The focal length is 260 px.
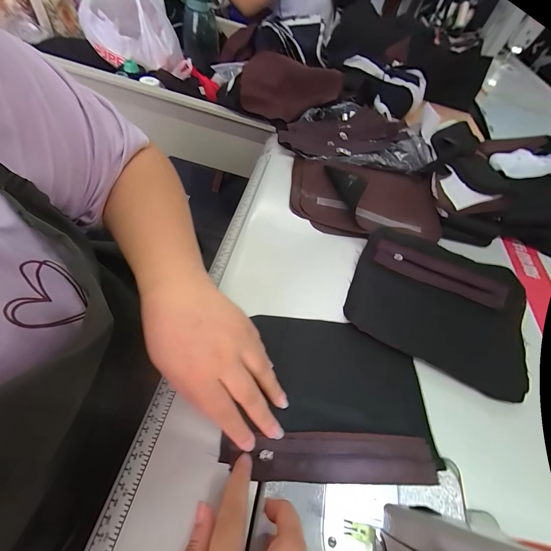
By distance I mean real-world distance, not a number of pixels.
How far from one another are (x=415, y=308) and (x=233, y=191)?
1237 mm

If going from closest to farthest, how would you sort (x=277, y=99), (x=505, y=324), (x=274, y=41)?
(x=505, y=324)
(x=277, y=99)
(x=274, y=41)

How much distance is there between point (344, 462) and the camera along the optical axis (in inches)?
8.84

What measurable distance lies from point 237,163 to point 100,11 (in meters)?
0.403

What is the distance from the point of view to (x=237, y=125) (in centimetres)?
55.0

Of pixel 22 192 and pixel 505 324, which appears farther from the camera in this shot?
pixel 505 324

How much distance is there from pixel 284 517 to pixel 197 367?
118 mm

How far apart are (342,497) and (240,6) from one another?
1.611 metres

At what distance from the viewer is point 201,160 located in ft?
2.122

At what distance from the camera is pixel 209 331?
20.6 cm

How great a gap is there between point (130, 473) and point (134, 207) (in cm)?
24.0

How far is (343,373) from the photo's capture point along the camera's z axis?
0.945ft

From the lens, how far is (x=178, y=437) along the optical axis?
0.738ft

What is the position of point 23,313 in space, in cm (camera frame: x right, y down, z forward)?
(-16.8, 2.6, 17.2)

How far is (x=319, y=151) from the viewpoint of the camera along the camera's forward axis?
1.613ft

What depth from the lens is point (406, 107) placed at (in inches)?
25.92

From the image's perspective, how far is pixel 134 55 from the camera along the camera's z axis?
23.00 inches

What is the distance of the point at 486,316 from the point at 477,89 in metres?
0.791

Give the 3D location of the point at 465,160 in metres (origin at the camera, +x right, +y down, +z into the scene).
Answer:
(0.323, -0.196, 0.437)

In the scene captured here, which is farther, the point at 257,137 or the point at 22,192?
the point at 257,137

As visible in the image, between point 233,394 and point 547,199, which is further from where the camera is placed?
point 547,199

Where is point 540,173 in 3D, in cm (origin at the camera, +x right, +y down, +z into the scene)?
(44.9, -17.3, 43.5)

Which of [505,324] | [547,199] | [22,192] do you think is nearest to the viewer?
[22,192]
